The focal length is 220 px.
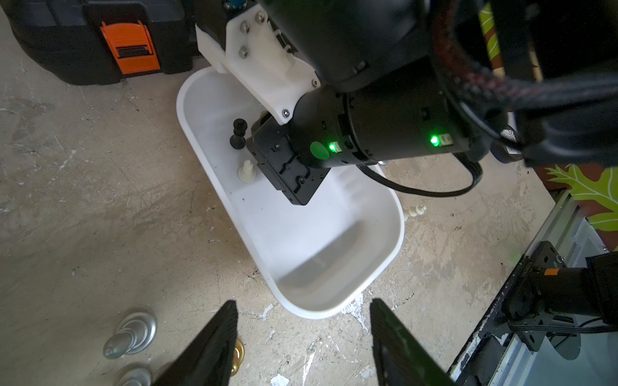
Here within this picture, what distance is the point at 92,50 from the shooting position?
19.3cm

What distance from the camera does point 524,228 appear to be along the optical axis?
0.419 metres

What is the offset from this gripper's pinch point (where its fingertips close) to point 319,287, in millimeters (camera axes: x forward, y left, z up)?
(143, -14, -51)

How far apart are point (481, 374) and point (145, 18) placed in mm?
541

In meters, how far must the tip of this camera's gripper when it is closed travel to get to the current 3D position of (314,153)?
0.094

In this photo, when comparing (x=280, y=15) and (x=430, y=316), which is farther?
(x=430, y=316)

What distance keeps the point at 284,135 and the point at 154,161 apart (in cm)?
15.9

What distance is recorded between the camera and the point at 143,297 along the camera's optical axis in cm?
19.3

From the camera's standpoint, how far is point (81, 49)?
18.8cm

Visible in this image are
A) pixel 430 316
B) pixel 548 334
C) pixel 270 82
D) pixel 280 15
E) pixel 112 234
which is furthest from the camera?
pixel 548 334

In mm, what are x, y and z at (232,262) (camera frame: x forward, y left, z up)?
(226, 77, -71)

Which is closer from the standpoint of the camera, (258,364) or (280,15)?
(280,15)

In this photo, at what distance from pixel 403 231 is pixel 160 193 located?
25.6 centimetres

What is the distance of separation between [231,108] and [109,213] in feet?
0.524

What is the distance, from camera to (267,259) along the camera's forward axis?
0.775 ft

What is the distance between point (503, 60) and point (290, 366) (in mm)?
264

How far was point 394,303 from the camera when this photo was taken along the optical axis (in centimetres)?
27.5

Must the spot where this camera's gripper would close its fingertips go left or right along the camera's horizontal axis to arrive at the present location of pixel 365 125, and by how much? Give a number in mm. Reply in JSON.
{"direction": "right", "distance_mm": 31}

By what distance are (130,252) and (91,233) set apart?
36mm

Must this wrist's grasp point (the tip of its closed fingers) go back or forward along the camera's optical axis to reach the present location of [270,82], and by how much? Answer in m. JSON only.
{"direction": "forward", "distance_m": 0.059}

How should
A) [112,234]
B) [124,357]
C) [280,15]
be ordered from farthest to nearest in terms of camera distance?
[112,234] > [124,357] > [280,15]

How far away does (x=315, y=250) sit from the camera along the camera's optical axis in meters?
0.258

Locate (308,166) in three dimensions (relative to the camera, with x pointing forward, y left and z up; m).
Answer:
(0.172, -0.002, 0.017)

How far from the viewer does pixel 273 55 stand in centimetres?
15.4

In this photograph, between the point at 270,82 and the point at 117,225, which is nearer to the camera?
the point at 270,82

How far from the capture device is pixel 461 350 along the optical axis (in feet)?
0.961

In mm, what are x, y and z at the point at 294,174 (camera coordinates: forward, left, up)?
(170, 10, 11)
